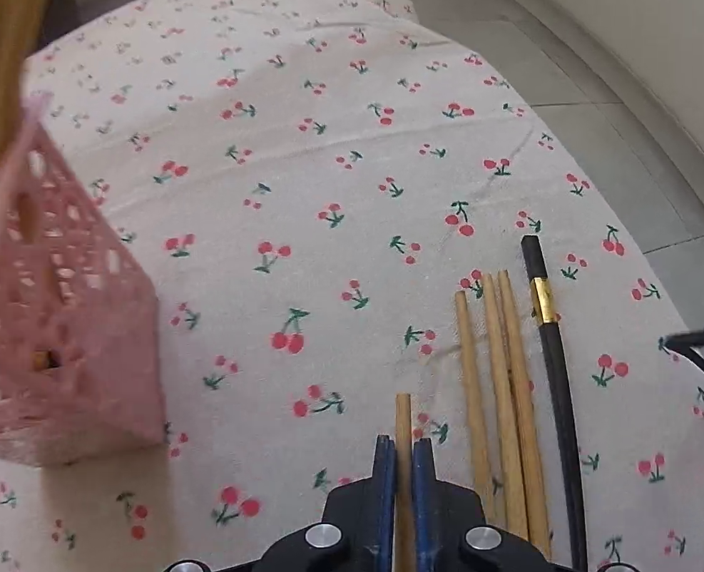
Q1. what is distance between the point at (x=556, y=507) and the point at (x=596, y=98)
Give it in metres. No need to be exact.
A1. About 0.77 metres apart.

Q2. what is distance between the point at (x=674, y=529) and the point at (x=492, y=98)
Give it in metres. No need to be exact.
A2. About 0.24 metres apart.

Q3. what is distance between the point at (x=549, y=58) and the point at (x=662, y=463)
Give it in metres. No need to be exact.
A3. About 0.82 metres apart.

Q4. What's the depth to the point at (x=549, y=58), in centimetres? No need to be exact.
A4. Looks like 71 centimetres.

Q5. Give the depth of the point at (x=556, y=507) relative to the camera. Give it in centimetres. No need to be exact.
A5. 13 centimetres from the camera.

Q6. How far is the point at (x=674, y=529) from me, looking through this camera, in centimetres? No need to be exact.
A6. I'd estimate 12 centimetres.

